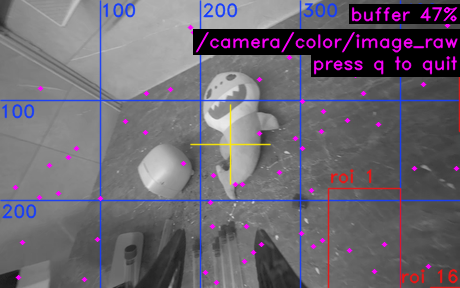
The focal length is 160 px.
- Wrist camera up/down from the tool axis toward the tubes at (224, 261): down
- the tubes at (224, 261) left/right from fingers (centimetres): right 0.4
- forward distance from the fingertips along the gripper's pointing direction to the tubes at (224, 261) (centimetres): 10.1
